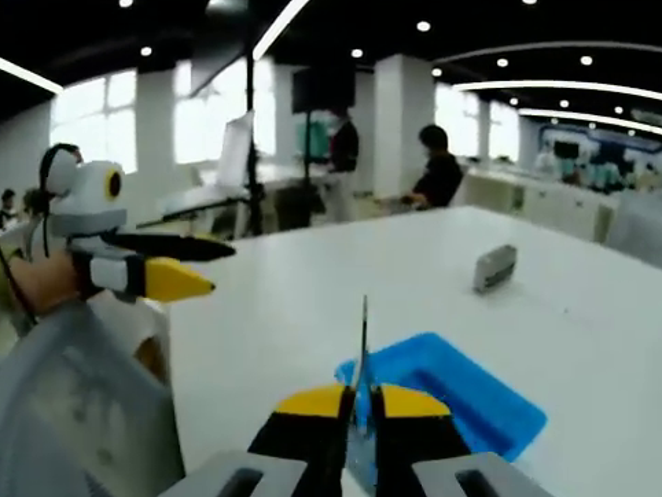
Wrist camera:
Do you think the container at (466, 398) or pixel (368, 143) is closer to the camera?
the container at (466, 398)
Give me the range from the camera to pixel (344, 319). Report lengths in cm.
about 42.7cm
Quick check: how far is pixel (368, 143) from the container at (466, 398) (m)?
about 4.670m
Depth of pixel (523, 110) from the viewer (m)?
about 4.653m
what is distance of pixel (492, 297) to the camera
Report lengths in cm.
about 45.9cm
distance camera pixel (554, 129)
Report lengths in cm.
about 411.6cm
